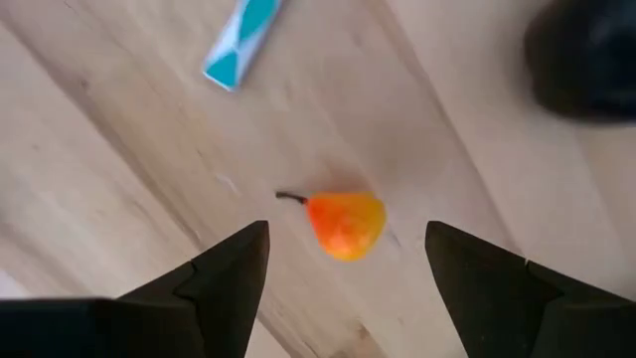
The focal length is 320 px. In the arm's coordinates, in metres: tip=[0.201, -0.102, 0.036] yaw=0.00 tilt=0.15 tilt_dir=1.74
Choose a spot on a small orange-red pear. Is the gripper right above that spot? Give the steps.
Small orange-red pear: pixel (348, 214)
Going straight down, the gripper lands at: (347, 217)
Error right in the image: about 0.000 m
Error up in the image: about 0.001 m
Image right, in the arm's axes = (cos(yaw), sin(yaw)) = (cos(0.00), sin(0.00)) = (1.000, 0.000)
Image up, in the arm's axes = (-sin(yaw), cos(yaw)) = (0.000, 1.000)
Move = error right * image right + error up * image up = 0.000 * (1.000, 0.000) + 0.001 * (0.000, 1.000) = (0.000, 0.001) m
Target = tip + move = (0.201, -0.102) + (0.000, 0.001) = (0.201, -0.101) m
Length of the move = sqrt(0.000^2 + 0.001^2) = 0.001 m
Lined up (within 0.02 m)? 0.001 < 0.02, so yes
